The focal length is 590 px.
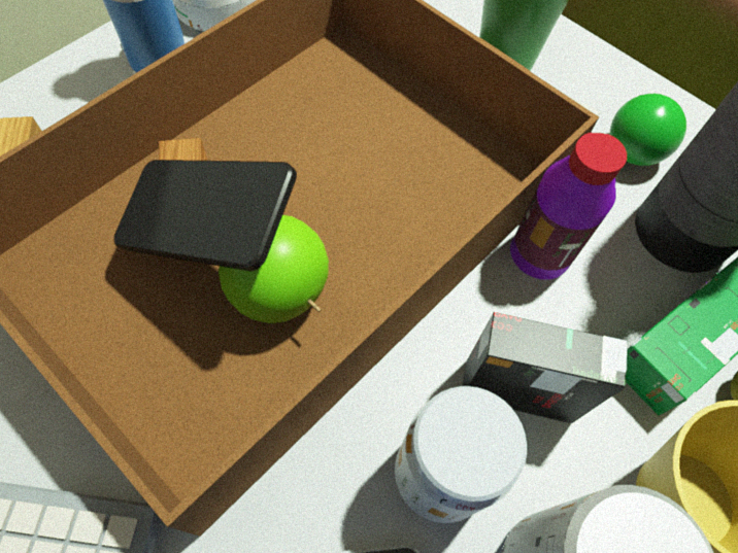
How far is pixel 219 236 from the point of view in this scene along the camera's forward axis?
0.349m

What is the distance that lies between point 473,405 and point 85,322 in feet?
0.917

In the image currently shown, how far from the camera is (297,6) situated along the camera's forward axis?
1.636 ft

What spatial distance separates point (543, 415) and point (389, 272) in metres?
0.148

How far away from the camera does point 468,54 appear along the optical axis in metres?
0.469

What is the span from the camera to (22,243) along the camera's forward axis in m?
0.439

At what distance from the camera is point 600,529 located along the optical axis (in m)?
0.250

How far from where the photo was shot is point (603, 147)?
1.154 ft

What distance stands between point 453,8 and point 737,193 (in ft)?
1.090

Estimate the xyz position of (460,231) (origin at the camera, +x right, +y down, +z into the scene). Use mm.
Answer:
(71, -35, 459)

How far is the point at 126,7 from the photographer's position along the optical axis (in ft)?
1.457

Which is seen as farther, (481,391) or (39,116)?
(39,116)

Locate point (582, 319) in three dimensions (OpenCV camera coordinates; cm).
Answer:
(15.7, 3.2, 43.1)

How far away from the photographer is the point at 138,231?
1.284 ft

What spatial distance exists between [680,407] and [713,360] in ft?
0.144

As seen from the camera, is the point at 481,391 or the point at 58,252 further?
the point at 58,252

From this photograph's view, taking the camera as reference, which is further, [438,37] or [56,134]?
[438,37]

